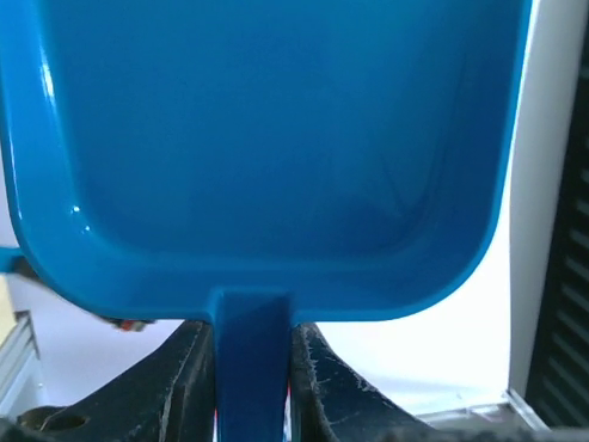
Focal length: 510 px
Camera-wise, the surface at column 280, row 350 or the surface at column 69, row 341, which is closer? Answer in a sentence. Between the surface at column 69, row 341 and the surface at column 280, row 350, the nearer to the camera turns out to be the surface at column 280, row 350.
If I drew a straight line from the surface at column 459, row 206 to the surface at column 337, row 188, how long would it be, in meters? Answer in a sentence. The surface at column 459, row 206 and the surface at column 337, row 188 sit about 0.032 metres from each other.
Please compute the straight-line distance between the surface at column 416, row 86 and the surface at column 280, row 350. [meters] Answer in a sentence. The surface at column 280, row 350 lies at a distance from the surface at column 416, row 86 of about 0.076 metres.
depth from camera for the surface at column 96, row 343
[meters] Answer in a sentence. The surface at column 96, row 343 sits 0.921 metres from the camera.
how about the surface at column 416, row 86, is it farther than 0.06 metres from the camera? Yes.
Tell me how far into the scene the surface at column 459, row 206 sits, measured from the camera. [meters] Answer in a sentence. In this image, the depth of the surface at column 459, row 206 is roughly 0.134 metres.
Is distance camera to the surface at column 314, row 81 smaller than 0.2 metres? Yes.
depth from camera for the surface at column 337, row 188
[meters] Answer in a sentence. The surface at column 337, row 188 is at a depth of 0.138 metres.
